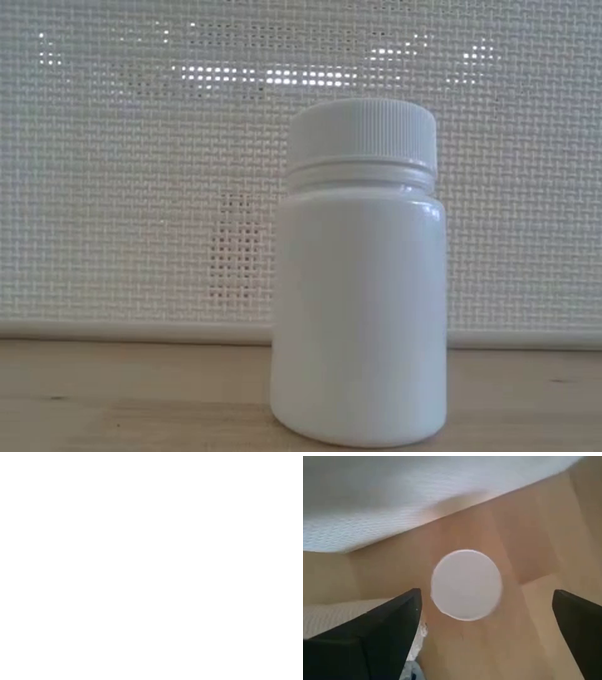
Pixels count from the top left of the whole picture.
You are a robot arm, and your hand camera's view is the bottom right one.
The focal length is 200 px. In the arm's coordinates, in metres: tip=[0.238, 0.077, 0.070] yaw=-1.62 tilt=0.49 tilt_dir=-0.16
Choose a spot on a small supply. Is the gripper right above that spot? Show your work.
Small supply: pixel (467, 585)
Spot straight below the gripper: (484, 601)
Gap right in the image ≈ -0.010 m
Gap up in the image ≈ 0.009 m
Image right, in the arm's axes = (cos(yaw), sin(yaw)) = (cos(-1.62), sin(-1.62)) = (-0.049, -0.999)
Image up, in the arm's axes = (-sin(yaw), cos(yaw)) = (0.999, -0.049)
Move = gap right × image right + gap up × image up = -0.010 × (-0.049, -0.999) + 0.009 × (0.999, -0.049) = (0.009, 0.010) m
New position = tip + move = (0.238, 0.077) + (0.009, 0.010) = (0.247, 0.087) m
Distance to move = √(0.009² + 0.010²) = 0.013 m
Lined up (within 0.02 m)? 0.013 < 0.02, so yes
